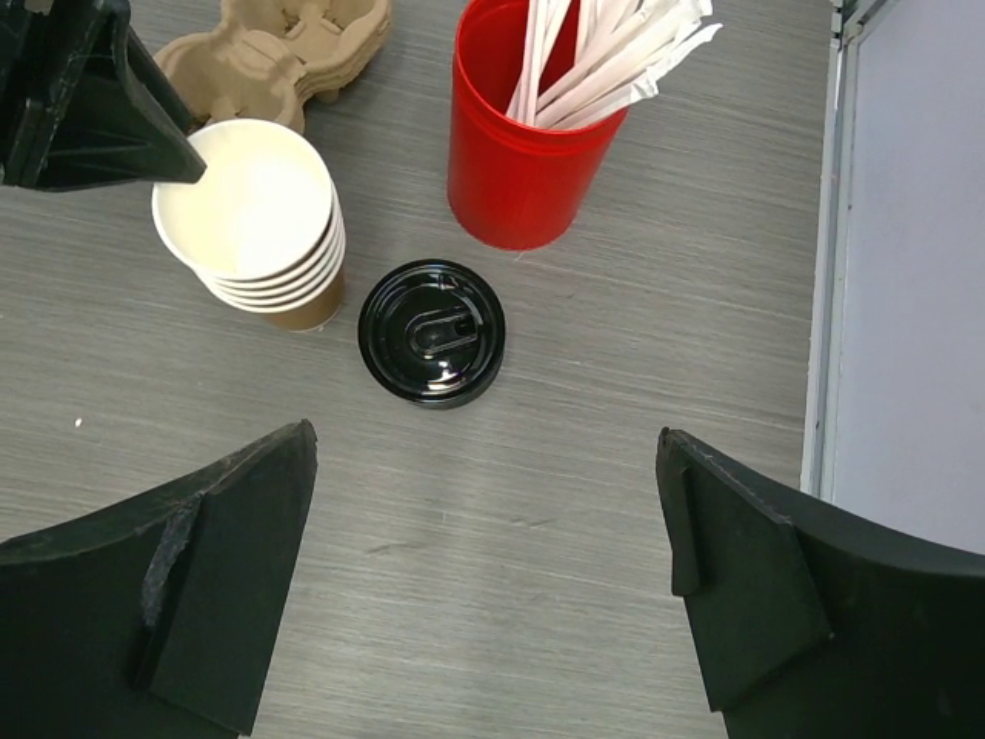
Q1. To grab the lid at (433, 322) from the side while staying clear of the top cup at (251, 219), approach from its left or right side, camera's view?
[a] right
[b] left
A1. a

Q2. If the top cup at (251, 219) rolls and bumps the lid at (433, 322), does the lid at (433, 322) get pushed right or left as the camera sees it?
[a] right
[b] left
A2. a

